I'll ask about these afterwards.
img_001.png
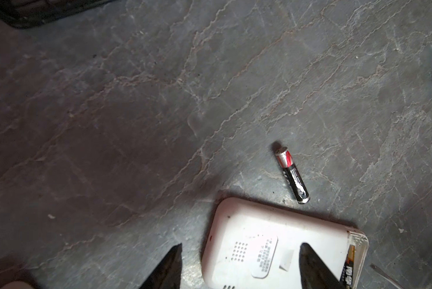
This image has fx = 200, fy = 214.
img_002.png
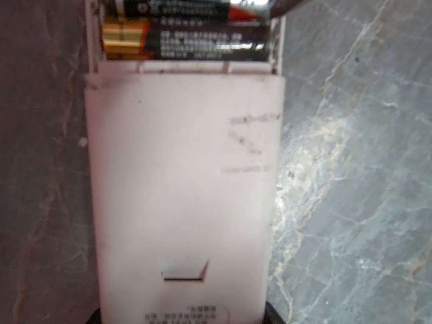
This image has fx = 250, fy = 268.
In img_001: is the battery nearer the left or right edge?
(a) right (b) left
(a)
